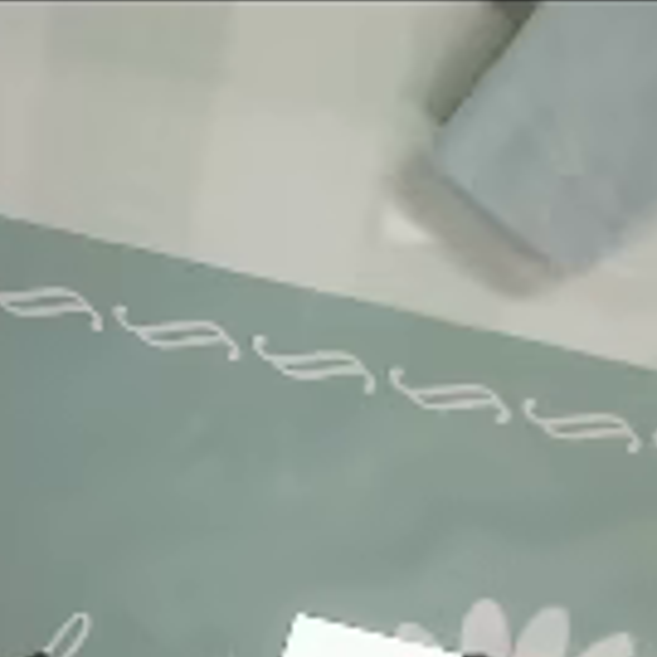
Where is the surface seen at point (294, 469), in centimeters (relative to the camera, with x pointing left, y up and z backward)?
(0.9, -3.8, -30.2)

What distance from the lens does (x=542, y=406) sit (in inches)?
11.73

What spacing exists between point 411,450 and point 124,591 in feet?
0.303

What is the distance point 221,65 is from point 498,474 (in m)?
0.128

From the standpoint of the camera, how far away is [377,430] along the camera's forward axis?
11.76 inches

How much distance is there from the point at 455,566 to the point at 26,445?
0.408 feet

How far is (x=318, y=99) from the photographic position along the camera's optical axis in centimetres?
26.8

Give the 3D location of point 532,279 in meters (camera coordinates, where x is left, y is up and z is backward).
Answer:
(-0.051, 0.012, -0.286)

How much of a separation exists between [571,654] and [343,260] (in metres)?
0.138

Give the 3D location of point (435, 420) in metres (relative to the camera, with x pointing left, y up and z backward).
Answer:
(-0.028, -0.025, -0.298)

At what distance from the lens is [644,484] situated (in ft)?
1.007

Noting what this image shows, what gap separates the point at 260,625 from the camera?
31.8cm

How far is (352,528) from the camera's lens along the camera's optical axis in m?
0.308

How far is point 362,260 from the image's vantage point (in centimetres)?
28.3

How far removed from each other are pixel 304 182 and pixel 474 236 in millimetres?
44

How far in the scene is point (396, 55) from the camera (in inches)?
10.45

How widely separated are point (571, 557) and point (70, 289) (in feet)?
0.512

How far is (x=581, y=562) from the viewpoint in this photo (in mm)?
314
